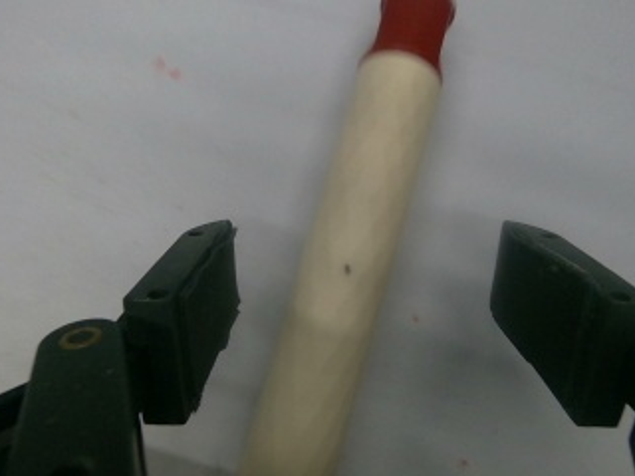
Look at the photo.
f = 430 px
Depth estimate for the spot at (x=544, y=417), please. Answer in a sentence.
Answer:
The estimated depth of the spot at (x=544, y=417) from the camera is 0.108 m.
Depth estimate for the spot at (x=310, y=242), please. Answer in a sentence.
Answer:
The estimated depth of the spot at (x=310, y=242) from the camera is 0.107 m.
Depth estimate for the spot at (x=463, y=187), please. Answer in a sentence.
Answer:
The estimated depth of the spot at (x=463, y=187) from the camera is 0.125 m.
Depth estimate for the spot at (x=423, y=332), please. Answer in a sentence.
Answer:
The estimated depth of the spot at (x=423, y=332) from the camera is 0.114 m.
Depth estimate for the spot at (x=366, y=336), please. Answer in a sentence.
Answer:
The estimated depth of the spot at (x=366, y=336) from the camera is 0.102 m.
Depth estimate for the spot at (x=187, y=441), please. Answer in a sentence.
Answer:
The estimated depth of the spot at (x=187, y=441) from the camera is 0.107 m.
